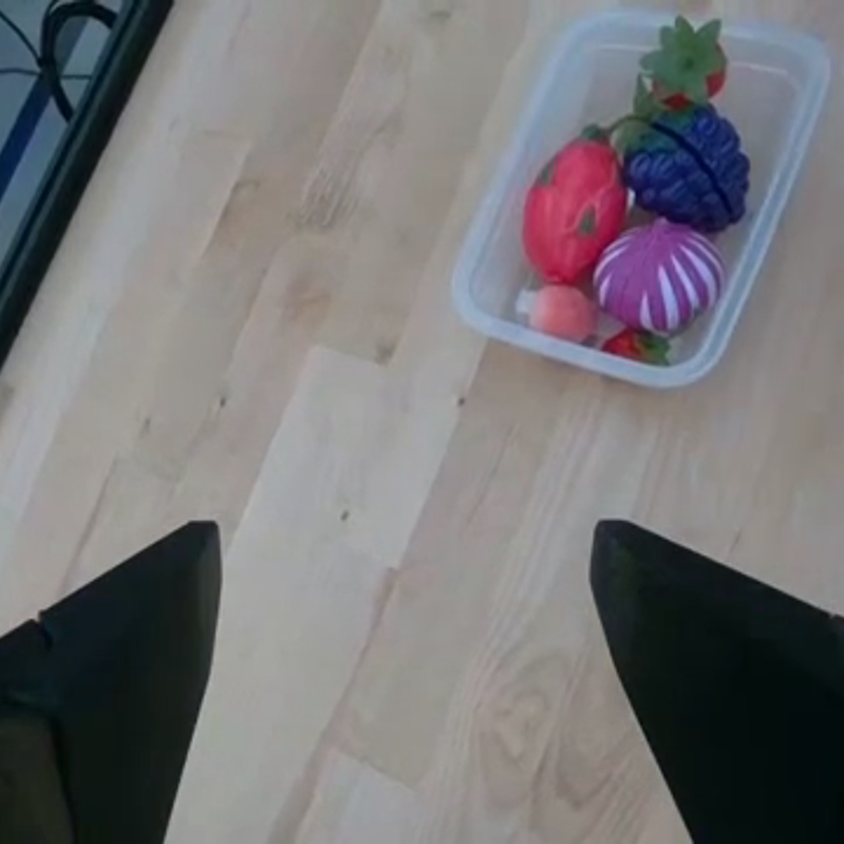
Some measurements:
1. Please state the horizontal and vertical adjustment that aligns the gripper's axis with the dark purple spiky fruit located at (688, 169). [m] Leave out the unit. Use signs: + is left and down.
-0.139, -0.049
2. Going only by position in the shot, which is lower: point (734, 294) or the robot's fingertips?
the robot's fingertips
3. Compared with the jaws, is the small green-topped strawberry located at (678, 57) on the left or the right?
right
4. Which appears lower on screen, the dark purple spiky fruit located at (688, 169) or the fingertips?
the fingertips
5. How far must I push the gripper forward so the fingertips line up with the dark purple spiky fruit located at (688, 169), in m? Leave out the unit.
0.251
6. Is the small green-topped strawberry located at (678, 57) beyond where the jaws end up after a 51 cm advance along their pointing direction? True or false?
false
